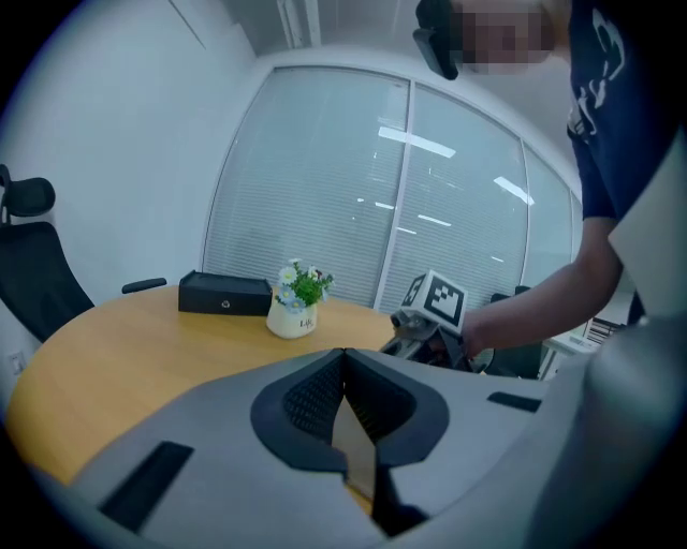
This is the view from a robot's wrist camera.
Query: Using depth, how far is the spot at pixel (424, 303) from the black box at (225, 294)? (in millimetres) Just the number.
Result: 432
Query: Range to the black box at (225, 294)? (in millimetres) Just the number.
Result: 358
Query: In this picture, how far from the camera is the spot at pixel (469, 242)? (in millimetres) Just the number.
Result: 826
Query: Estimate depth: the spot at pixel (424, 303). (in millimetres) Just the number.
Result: 176
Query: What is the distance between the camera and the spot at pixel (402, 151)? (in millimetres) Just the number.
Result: 788
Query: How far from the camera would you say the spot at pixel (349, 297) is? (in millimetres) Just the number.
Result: 873
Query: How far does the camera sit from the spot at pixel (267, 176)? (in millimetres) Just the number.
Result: 825
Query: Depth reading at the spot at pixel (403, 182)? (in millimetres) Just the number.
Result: 800
